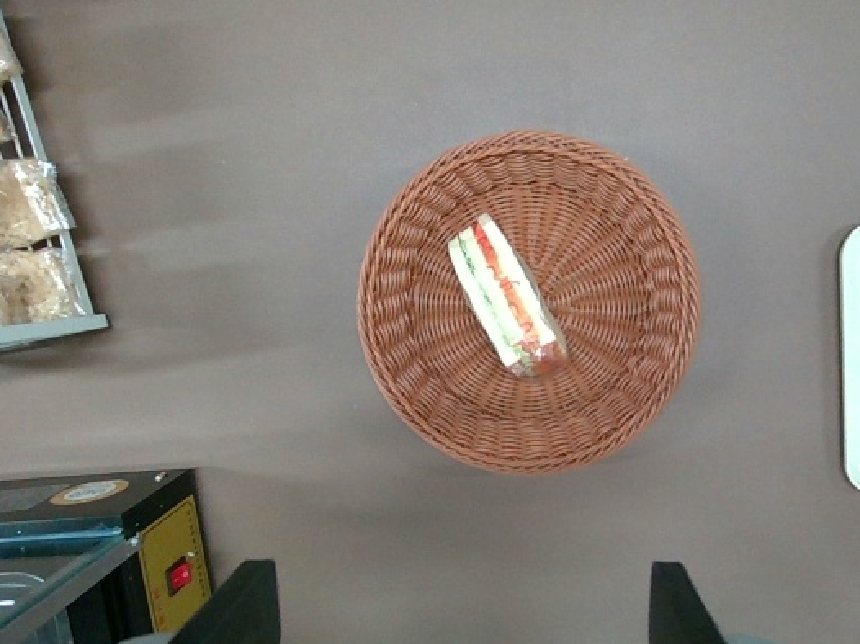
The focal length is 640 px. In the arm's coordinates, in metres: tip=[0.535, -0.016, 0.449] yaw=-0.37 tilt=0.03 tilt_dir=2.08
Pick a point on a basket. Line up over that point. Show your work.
Basket: pixel (414, 393)
Spot straight below the gripper: (511, 354)
Gap right in the picture ≈ -0.087 m
Gap up in the picture ≈ -0.030 m
Picture right, in the arm's axes = (cos(yaw), sin(yaw)) = (cos(-0.37), sin(-0.37)) = (0.932, -0.362)
Picture up, in the arm's axes = (-sin(yaw), cos(yaw)) = (0.362, 0.932)
Move = gap right · picture right + gap up · picture up = -0.087 · (0.932, -0.362) + (-0.030) · (0.362, 0.932) = (-0.092, 0.004) m
New position = tip + move = (0.535, -0.016) + (-0.092, 0.004) = (0.443, -0.012) m
Distance to move = √((-0.092)² + 0.004²) = 0.092 m
Lined up before the move (within 0.02 m)? 0.092 ≥ 0.02, so no
